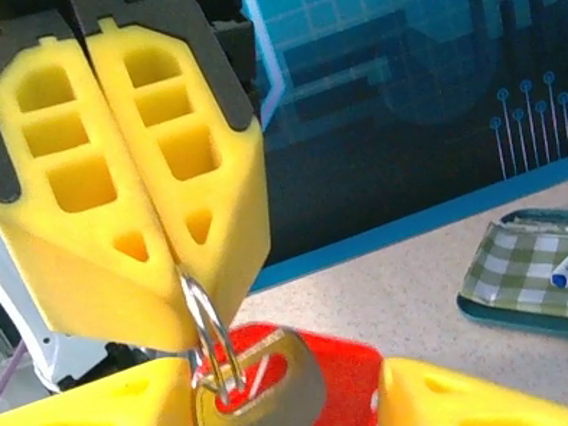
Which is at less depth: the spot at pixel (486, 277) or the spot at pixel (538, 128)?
the spot at pixel (486, 277)

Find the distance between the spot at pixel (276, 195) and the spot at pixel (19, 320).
42.5 centimeters

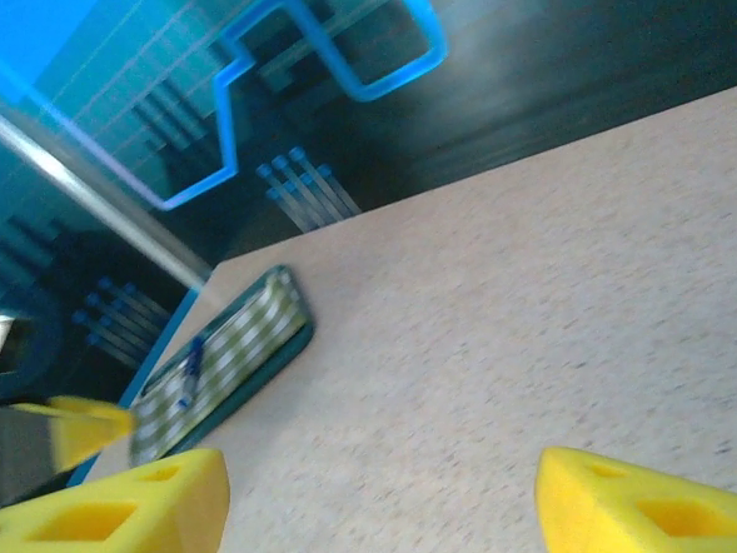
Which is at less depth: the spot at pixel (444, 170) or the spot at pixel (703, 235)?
the spot at pixel (703, 235)

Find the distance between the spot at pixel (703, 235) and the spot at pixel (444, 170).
31.7 centimeters

